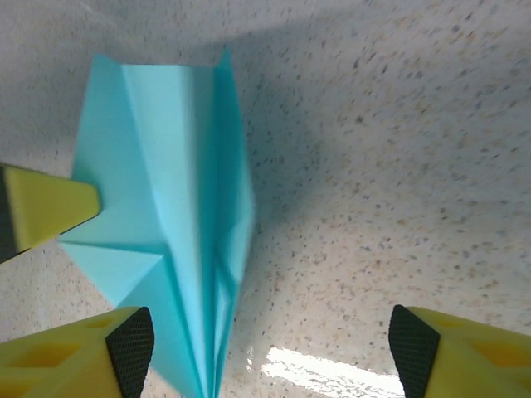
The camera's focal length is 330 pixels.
Prompt: What's the distance to the plane located at (165,165) from the camera position?
Options: 16 cm | 32 cm
Response: 16 cm

Prompt: Would point (358,301) be farther from the viewpoint than point (398,319)?
Options: No | Yes
Response: Yes

Prompt: Quick one: point (319,44) or point (10,248), which is farther out from the camera?
Options: point (319,44) | point (10,248)
Response: point (319,44)

Prompt: Compute the depth of point (327,159) in camera coordinates.
Options: 18 cm | 28 cm
Response: 18 cm

Prompt: how far away is point (368,330) from the camera in this shot
Options: 8 cm | 17 cm
Response: 17 cm

Prompt: Is point (32,93) less than 60 cm from the camera?
Options: Yes | No
Response: Yes

Prompt: how far is the plane located at (165,165) from point (358,301) in real life
Options: 12 cm | 2 cm | 6 cm | 3 cm
Response: 12 cm

